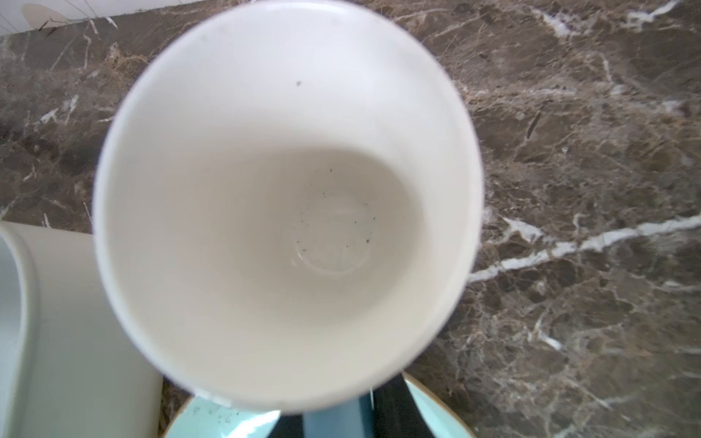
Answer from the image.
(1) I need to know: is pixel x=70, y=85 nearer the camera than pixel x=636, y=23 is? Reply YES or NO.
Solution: NO
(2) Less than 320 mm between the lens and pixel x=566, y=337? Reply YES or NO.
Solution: YES
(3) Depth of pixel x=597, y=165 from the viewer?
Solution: 137 mm
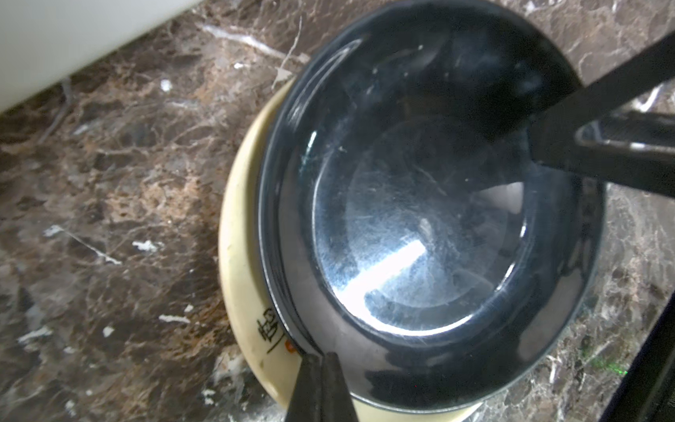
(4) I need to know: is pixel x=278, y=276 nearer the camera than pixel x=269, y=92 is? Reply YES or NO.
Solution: YES
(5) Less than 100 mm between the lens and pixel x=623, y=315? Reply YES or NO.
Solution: NO
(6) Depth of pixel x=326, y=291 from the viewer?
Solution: 107 mm
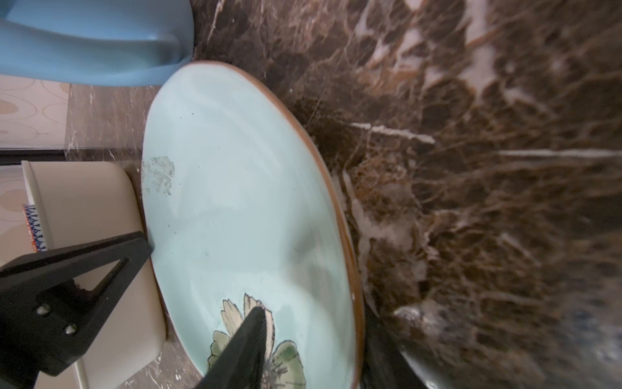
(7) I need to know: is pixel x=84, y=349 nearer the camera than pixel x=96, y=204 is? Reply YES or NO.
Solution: YES
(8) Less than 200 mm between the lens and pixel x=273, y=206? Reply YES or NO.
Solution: YES
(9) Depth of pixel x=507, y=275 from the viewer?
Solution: 64 mm
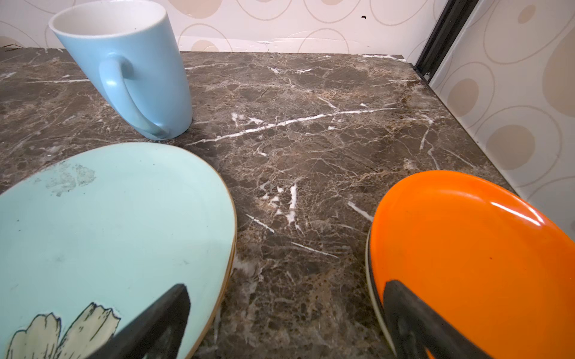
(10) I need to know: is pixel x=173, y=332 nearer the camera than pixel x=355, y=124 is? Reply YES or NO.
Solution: YES
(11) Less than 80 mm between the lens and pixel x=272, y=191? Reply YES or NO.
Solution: NO
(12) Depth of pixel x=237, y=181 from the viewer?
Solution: 202 mm
